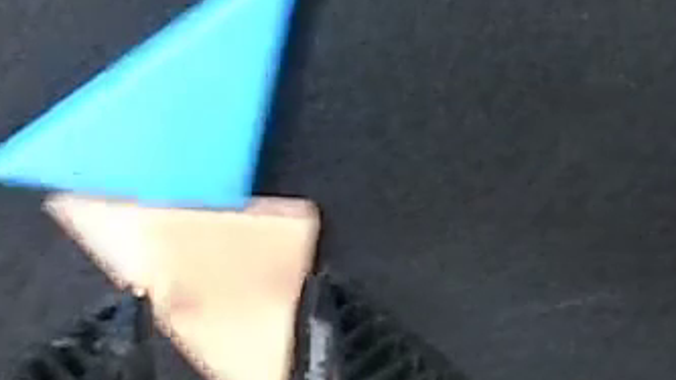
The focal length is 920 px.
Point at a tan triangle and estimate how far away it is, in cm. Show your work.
Pixel: (220, 273)
Opposite edges: (157, 318), (282, 199)
Size in the image = sqrt((282 - 157)^2 + (318 - 199)^2) = 173 px
True size ≈ 2.5 cm
Depth = focal length * true size / size in the image = 920 * 2.5 / 173 = 13.3 cm
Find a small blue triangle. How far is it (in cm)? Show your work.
Pixel: (165, 127)
Opposite edges: (130, 51), (240, 204)
Size in the image = sqrt((240 - 130)^2 + (204 - 51)^2) = 188 px
True size ≈ 2.5 cm
Depth = focal length * true size / size in the image = 920 * 2.5 / 188 = 12.2 cm
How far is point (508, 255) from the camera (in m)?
0.14
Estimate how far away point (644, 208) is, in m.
0.13
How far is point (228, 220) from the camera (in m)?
0.12
